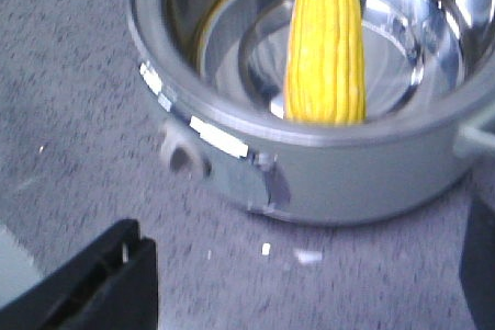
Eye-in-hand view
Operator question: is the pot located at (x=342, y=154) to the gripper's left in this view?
Nope

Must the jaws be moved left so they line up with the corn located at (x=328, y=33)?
Nope

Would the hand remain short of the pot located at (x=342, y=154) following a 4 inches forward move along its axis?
Yep

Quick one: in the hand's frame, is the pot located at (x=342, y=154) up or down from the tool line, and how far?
Down by 1.7 inches

